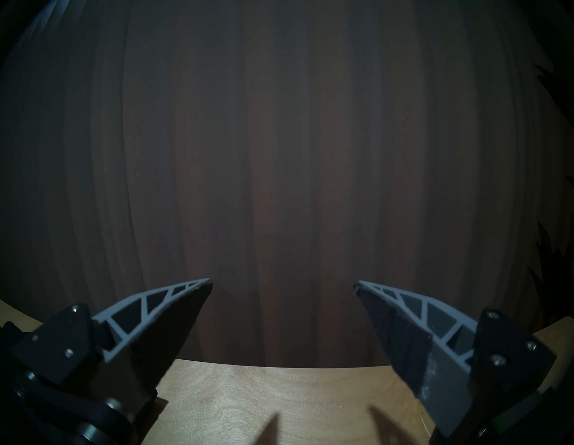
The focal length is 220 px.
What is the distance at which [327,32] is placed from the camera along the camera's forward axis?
23.21 inches

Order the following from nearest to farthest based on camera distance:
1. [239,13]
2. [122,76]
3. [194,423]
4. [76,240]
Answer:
[194,423] < [239,13] < [122,76] < [76,240]

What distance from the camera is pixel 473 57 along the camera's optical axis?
1.787ft

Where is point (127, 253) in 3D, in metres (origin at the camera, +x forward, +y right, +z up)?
(0.797, -0.613, -0.131)

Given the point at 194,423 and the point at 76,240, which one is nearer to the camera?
the point at 194,423

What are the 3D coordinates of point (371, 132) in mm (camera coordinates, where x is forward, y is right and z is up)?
(641, 266, 267)

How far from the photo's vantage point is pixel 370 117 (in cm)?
63.0

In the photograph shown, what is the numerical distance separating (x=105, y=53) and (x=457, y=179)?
1359 millimetres

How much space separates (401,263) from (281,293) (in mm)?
438

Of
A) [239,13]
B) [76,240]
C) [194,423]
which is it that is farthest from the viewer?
[76,240]

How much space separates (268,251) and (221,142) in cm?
40.1

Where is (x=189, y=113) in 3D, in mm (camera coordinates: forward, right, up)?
(696, -318, 360)

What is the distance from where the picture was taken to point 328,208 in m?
0.713

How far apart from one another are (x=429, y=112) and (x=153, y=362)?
0.826 m

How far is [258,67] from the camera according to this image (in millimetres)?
642

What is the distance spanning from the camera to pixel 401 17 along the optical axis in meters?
0.545

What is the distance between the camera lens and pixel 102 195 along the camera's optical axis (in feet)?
2.477

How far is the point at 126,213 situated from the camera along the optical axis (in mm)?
776

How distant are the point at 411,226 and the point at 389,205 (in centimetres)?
10.3

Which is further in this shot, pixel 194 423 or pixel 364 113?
pixel 364 113

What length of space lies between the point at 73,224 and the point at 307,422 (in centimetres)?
113.4

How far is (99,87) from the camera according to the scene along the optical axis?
2.202ft
